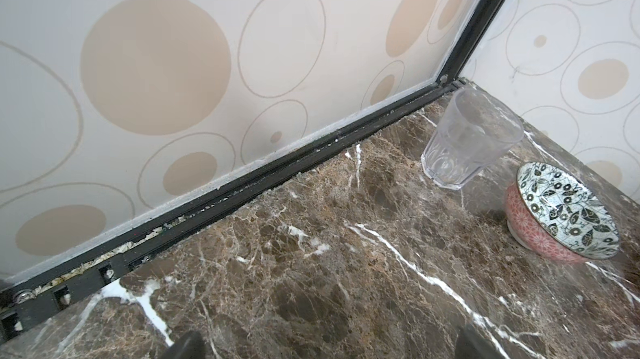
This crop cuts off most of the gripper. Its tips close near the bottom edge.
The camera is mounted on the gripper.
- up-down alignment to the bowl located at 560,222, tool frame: 9.4 cm down
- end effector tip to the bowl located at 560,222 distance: 37.6 cm
